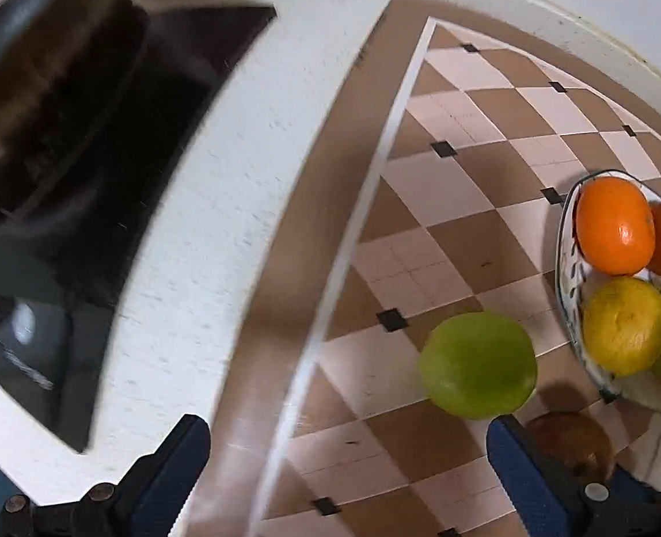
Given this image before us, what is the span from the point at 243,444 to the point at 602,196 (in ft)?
0.85

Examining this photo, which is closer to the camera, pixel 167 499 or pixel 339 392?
pixel 167 499

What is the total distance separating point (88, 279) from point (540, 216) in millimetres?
323

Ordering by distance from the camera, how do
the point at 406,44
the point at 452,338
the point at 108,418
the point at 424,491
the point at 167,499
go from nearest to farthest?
the point at 167,499 < the point at 452,338 < the point at 424,491 < the point at 108,418 < the point at 406,44

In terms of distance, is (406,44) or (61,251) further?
(406,44)

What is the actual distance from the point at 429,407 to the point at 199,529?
17.5cm

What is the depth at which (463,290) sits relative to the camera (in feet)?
0.67

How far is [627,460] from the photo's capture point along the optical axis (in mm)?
166

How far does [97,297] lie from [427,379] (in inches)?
8.81

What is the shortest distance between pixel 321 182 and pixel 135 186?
13.8cm

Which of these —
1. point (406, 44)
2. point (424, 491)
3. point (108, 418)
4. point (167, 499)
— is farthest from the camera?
point (406, 44)

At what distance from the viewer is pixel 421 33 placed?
252 mm

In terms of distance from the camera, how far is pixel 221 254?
216 millimetres

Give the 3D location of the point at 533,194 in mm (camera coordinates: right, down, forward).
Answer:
(140, -56, 215)

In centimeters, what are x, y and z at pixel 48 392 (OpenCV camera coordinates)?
(-22.5, 8.7, 19.9)

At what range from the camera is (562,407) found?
18.2 cm

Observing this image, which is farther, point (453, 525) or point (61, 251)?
point (61, 251)

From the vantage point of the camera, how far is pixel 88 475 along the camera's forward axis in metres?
0.19

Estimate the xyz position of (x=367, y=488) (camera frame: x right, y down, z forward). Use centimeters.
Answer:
(2.1, 13.0, 18.0)

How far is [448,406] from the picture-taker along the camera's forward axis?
15.3cm

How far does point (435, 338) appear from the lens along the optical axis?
164mm

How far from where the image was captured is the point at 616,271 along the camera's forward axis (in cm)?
15.8

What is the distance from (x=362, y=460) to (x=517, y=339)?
0.368 ft
